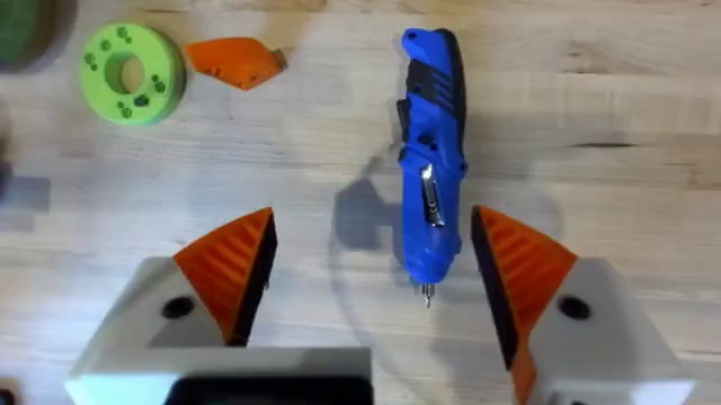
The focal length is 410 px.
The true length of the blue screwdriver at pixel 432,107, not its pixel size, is 221mm.
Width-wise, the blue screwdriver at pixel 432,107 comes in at 52mm.
